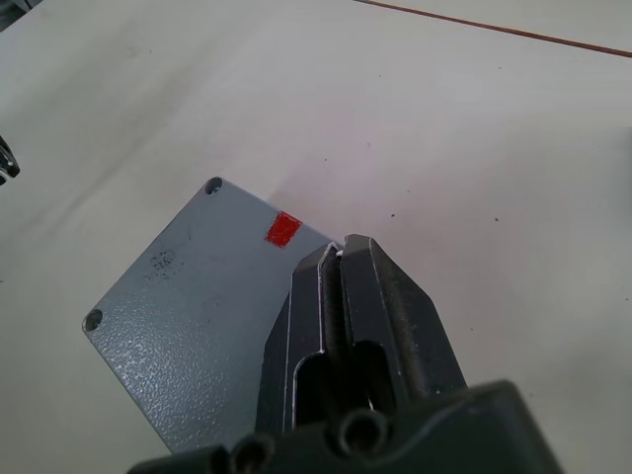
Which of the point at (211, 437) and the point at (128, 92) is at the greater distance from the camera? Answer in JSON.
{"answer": "point at (128, 92)"}

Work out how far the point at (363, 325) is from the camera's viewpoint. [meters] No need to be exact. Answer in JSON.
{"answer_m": 0.07}

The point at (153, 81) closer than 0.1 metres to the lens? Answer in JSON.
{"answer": false}

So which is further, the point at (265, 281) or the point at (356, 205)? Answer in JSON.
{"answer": "point at (356, 205)"}

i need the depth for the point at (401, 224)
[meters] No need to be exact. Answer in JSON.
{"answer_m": 0.16}

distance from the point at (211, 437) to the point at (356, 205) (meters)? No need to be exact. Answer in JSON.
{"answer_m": 0.11}

